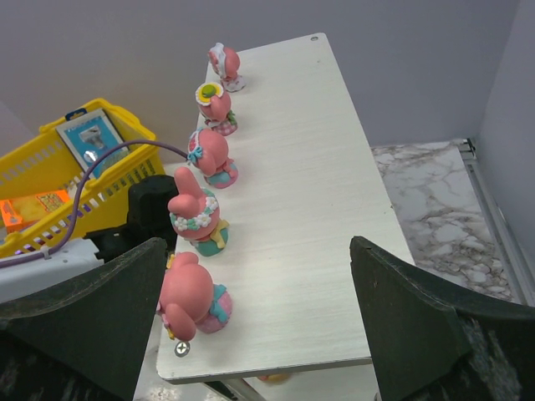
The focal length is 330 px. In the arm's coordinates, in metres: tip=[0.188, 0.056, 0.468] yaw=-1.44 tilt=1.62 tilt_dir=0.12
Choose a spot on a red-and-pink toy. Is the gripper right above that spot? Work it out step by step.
Red-and-pink toy: pixel (194, 304)
Spot straight below the gripper: (296, 336)
Offset right in the picture ≈ -0.058 m
Offset up in the picture ≈ 0.009 m
Picture right, in the arm's axes = (cos(yaw), sin(yaw)) = (cos(-1.44), sin(-1.44)) = (0.130, -0.991)
Picture up, in the arm's axes = (-sin(yaw), cos(yaw)) = (0.991, 0.130)
Move = offset right × picture right + offset up × picture up = -0.058 × (0.130, -0.991) + 0.009 × (0.991, 0.130) = (0.001, 0.059) m
New position = tip + move = (0.188, 0.056) + (0.001, 0.059) = (0.189, 0.115) m
Length of the move = √(0.001² + 0.059²) = 0.059 m
Lined up (within 0.02 m)? 0.059 ≥ 0.02, so no
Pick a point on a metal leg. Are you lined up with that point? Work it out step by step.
Metal leg: pixel (238, 386)
Spot straight below the gripper: (296, 336)
Offset right in the picture ≈ -0.082 m
Offset up in the picture ≈ 0.004 m
Picture right, in the arm's axes = (cos(yaw), sin(yaw)) = (cos(-1.44), sin(-1.44)) = (0.130, -0.991)
Picture up, in the arm's axes = (-sin(yaw), cos(yaw)) = (0.991, 0.130)
Move = offset right × picture right + offset up × picture up = -0.082 × (0.130, -0.991) + 0.004 × (0.991, 0.130) = (-0.007, 0.082) m
New position = tip + move = (0.188, 0.056) + (-0.007, 0.082) = (0.181, 0.138) m
Length of the move = √((-0.007)² + 0.082²) = 0.082 m
Lined up (within 0.02 m)? 0.082 ≥ 0.02, so no
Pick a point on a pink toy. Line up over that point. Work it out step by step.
Pink toy: pixel (223, 58)
Spot straight below the gripper: (296, 336)
Offset right in the picture ≈ -0.064 m
Offset up in the picture ≈ 0.343 m
Picture right, in the arm's axes = (cos(yaw), sin(yaw)) = (cos(-1.44), sin(-1.44)) = (0.130, -0.991)
Picture up, in the arm's axes = (-sin(yaw), cos(yaw)) = (0.991, 0.130)
Move = offset right × picture right + offset up × picture up = -0.064 × (0.130, -0.991) + 0.343 × (0.991, 0.130) = (0.332, 0.108) m
New position = tip + move = (0.188, 0.056) + (0.332, 0.108) = (0.520, 0.164) m
Length of the move = √(0.332² + 0.108²) = 0.349 m
Lined up before moving (within 0.02 m)? 0.349 ≥ 0.02, so no
